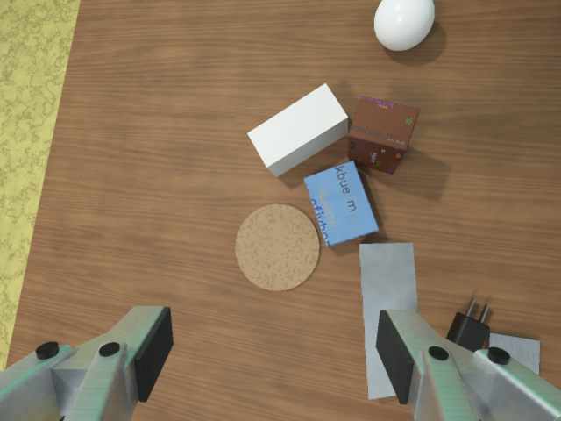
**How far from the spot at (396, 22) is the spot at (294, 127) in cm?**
14.3

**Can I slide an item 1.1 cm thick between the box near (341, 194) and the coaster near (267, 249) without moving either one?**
nope

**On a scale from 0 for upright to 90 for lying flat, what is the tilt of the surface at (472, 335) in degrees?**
90

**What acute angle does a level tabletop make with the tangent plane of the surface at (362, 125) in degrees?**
0

